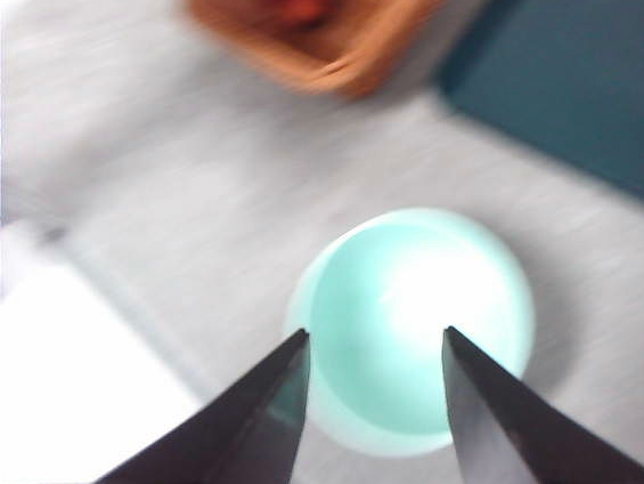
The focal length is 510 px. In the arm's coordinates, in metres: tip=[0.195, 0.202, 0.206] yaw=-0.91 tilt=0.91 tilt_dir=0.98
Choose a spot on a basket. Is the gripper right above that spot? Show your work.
Basket: pixel (329, 7)
Spot straight below the gripper: (500, 424)
Offset right in the image ≈ -0.096 m
Offset up in the image ≈ 0.310 m
Image right, in the arm's axes = (cos(yaw), sin(yaw)) = (cos(-0.91), sin(-0.91)) = (0.614, -0.790)
Image up, in the arm's axes = (-sin(yaw), cos(yaw)) = (0.790, 0.614)
Move = offset right × image right + offset up × image up = -0.096 × (0.614, -0.790) + 0.310 × (0.790, 0.614) = (0.186, 0.266) m
Target = tip + move = (0.195, 0.202) + (0.186, 0.266) = (0.381, 0.468) m
Distance to move = √(0.186² + 0.266²) = 0.325 m
Lined up (within 0.02 m)? 0.325 ≥ 0.02, so no
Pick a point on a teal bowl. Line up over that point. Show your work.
Teal bowl: pixel (412, 327)
Spot straight below the gripper: (500, 424)
Offset right in the image ≈ -0.046 m
Offset up in the image ≈ 0.055 m
Image right, in the arm's axes = (cos(yaw), sin(yaw)) = (cos(-0.91), sin(-0.91)) = (0.614, -0.790)
Image up, in the arm's axes = (-sin(yaw), cos(yaw)) = (0.790, 0.614)
Move = offset right × image right + offset up × image up = -0.046 × (0.614, -0.790) + 0.055 × (0.790, 0.614) = (0.015, 0.070) m
Target = tip + move = (0.195, 0.202) + (0.015, 0.070) = (0.210, 0.272) m
Distance to move = √(0.015² + 0.070²) = 0.072 m
Lined up before the move (within 0.02 m)? 0.072 ≥ 0.02, so no
